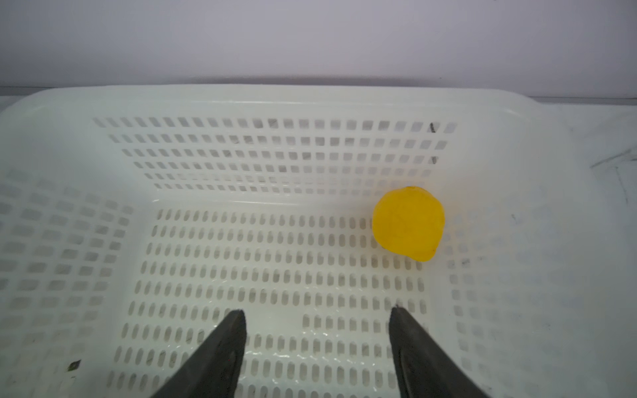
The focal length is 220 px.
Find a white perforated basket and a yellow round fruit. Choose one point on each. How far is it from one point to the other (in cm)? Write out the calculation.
White perforated basket: at (186, 202), depth ≈ 22.9 cm
Yellow round fruit: at (408, 219), depth ≈ 16.7 cm
Difference in the image plane ≈ 20.1 cm
Depth difference = 22.9 - 16.7 = 6.2 cm
Total distance = √(difference in the image plane² + depth difference²) = √(20.1² + 6.2²) = 21.0 cm
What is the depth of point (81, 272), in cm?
17.3
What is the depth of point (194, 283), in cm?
19.9
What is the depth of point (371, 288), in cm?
19.3
